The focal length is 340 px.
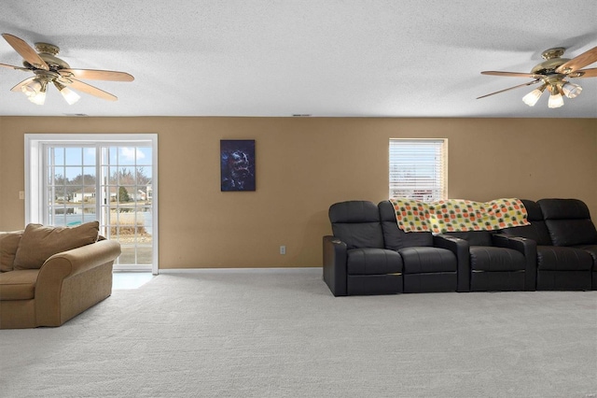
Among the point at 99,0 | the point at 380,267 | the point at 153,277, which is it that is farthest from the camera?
the point at 153,277

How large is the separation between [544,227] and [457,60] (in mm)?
3249

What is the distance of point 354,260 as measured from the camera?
399 cm

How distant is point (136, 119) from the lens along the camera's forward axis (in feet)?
16.7

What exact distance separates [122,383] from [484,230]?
4.64 m

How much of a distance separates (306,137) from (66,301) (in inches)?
142

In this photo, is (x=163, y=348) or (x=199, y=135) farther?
(x=199, y=135)

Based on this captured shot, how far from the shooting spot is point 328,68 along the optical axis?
10.3 feet

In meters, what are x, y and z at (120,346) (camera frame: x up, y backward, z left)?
(-1.17, -2.71, 1.42)

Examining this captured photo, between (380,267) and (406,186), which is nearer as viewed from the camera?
(380,267)

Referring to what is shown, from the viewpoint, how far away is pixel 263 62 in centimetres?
299

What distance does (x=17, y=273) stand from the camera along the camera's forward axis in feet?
10.8

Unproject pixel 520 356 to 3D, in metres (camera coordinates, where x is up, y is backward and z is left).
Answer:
(-1.15, -2.49, -1.63)

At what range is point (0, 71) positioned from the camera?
3.16 metres

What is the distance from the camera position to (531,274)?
13.6 feet

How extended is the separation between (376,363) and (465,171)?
3882 millimetres

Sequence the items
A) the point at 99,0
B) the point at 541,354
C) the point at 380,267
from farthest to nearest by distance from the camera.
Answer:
the point at 380,267 → the point at 541,354 → the point at 99,0

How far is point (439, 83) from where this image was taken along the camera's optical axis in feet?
11.8

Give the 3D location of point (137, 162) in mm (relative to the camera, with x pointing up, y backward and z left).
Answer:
(572, -5262, 2499)

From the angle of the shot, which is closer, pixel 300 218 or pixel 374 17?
pixel 374 17

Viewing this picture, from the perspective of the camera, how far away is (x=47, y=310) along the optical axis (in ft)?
10.1

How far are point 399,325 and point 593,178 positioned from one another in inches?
182

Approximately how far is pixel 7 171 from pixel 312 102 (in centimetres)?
456
